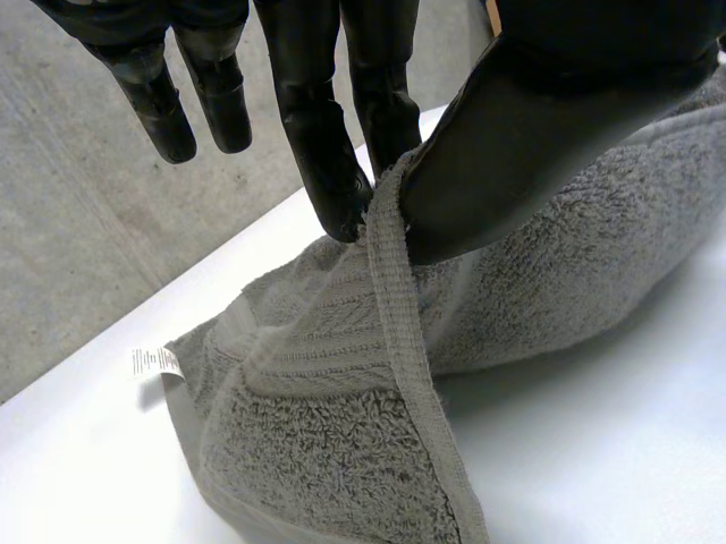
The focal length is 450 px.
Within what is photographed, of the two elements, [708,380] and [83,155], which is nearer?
[708,380]

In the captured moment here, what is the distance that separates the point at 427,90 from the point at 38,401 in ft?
3.364

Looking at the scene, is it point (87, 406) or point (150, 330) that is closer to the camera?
point (87, 406)

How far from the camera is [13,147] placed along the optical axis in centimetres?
53.9

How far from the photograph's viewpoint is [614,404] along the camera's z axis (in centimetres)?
22.9

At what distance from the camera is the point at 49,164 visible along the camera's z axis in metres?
0.565

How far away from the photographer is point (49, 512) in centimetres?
31.6

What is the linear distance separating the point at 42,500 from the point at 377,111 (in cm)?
38.0

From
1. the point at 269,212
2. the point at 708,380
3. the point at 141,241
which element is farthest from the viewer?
the point at 269,212

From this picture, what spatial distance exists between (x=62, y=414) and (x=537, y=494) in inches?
17.86

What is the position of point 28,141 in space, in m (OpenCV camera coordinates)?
(-0.418, -0.168, 0.550)

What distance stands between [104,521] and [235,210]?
541 millimetres

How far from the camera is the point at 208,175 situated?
28.21 inches

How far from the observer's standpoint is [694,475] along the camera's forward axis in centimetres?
18.9

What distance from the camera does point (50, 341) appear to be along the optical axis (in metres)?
0.567

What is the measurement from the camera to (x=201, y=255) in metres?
0.708

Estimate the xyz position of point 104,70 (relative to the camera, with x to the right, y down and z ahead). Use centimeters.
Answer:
(-35.8, -28.4, 60.9)

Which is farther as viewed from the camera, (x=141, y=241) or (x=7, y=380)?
(x=141, y=241)

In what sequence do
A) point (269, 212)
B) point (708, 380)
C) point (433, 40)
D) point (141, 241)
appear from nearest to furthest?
point (708, 380) → point (141, 241) → point (269, 212) → point (433, 40)

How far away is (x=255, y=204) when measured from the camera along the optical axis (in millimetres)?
779

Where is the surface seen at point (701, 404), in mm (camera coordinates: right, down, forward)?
(163, 62, 214)

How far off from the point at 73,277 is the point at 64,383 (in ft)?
0.493

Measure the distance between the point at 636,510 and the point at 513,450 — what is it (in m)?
0.058
